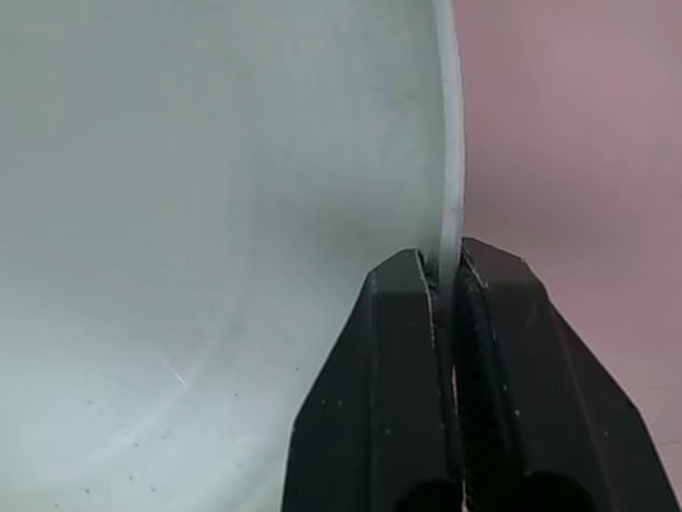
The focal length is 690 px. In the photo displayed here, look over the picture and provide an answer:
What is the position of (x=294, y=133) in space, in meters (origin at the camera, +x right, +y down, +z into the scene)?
(-0.007, -0.020, 0.115)

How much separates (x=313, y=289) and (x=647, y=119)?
85 mm

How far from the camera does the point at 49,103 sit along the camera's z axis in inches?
4.90

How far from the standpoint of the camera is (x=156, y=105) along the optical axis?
0.121m

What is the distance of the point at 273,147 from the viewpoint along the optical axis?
0.383 ft

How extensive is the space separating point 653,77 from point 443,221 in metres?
0.087

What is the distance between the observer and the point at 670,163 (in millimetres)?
144

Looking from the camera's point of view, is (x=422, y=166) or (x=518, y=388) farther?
(x=422, y=166)

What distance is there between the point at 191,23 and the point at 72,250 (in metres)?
0.045

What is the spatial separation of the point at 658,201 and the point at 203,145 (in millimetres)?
95

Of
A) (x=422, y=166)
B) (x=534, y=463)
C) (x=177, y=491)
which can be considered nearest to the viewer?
(x=534, y=463)

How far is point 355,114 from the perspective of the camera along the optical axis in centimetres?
10.9

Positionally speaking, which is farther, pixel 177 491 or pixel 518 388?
pixel 177 491

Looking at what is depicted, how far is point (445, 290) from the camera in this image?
0.285ft

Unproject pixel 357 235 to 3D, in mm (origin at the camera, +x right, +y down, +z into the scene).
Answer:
(3, -3, 110)

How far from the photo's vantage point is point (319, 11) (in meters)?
0.111

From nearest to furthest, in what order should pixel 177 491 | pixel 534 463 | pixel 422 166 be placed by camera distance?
pixel 534 463
pixel 422 166
pixel 177 491

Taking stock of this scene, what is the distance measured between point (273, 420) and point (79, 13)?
8.0 centimetres

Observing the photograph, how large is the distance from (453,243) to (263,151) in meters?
0.044

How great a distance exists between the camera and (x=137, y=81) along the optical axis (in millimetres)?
122

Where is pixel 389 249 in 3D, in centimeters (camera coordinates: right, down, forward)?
(0.8, -0.1, 10.5)

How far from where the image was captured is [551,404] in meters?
0.065
